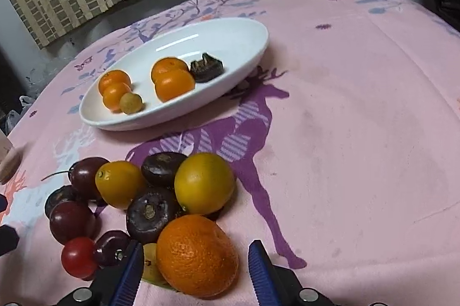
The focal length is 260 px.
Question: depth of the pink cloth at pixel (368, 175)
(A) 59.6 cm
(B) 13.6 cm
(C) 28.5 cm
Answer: (B) 13.6 cm

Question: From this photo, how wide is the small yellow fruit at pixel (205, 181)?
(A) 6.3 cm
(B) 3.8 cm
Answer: (B) 3.8 cm

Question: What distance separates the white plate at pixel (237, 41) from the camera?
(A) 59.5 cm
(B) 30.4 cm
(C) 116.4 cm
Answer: (B) 30.4 cm

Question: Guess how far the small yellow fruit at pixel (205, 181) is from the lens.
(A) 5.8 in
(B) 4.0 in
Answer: (A) 5.8 in

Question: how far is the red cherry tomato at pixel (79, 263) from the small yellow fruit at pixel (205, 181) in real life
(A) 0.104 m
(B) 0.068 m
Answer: (A) 0.104 m

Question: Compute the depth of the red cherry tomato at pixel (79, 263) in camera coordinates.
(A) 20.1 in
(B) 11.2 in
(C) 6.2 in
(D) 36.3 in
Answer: (C) 6.2 in

